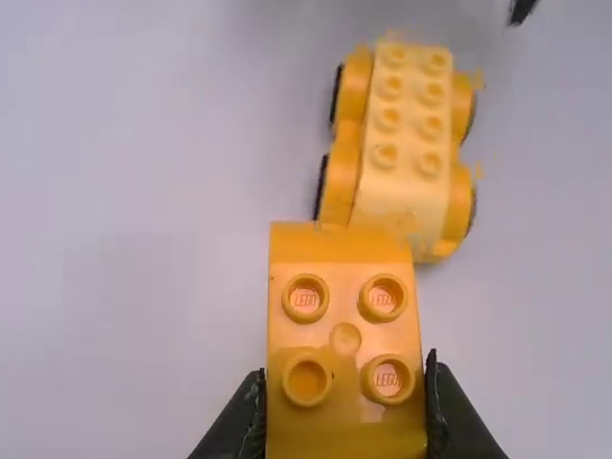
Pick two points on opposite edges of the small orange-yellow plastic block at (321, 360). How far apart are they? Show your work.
Physical size ≈ 3.2 cm
Opposite edges: (268, 360), (421, 360)
Size in pixels = 421 − 268 = 153 px
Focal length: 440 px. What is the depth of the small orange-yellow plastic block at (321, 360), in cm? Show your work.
Distance from the camera = focal length × physical size ÷ size in pixels = 440 × 3.2 ÷ 153 = 9.2 cm
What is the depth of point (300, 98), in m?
0.212
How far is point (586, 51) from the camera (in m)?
0.242
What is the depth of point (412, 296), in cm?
9.6
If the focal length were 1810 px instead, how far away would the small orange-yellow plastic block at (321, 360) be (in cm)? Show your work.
Distance from the camera = focal length × physical size ÷ size in pixels = 1810 × 3.2 ÷ 153 = 37.9 cm
